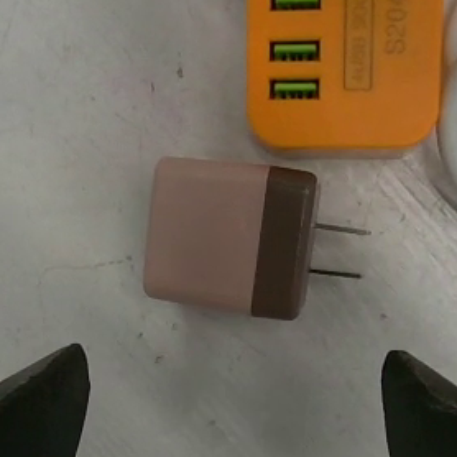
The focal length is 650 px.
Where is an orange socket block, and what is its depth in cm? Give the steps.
Location: (346, 17)
Edge pixels: (249, 49), (441, 49)
Apparent span = 441 - 249 = 192 px
True span: about 4.8 cm
Depth = focal length * true span / apparent span = 650 * 4.8 / 192 = 16.2 cm
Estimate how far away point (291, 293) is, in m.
0.174
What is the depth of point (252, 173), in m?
0.171
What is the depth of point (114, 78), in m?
0.198
